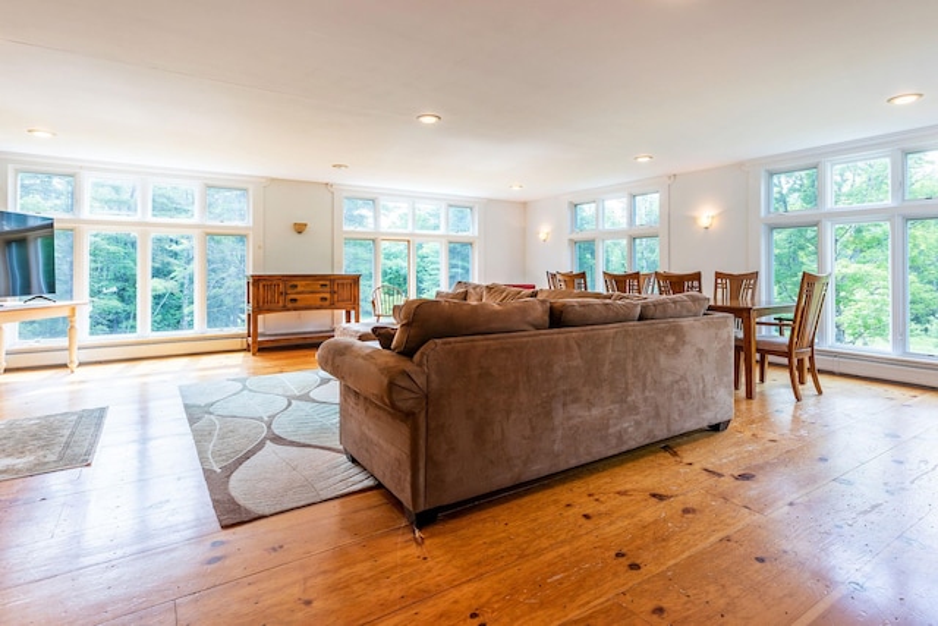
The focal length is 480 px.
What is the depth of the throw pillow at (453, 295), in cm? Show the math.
Edge pixels: (435, 294), (467, 294)
Actual size ≈ 32.9 cm
Apparent size = 467 − 435 = 32 px
Distance = focal length × actual size / apparent size = 480 × 32.9 / 32 = 493.5 cm
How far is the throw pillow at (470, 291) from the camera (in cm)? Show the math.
Edge pixels: (453, 288), (483, 294)
Actual size ≈ 30.4 cm
Apparent size = √((483 − 453)² + (294 − 288)²) = 31 px
Distance = focal length × actual size / apparent size = 480 × 30.4 / 31 = 470.7 cm
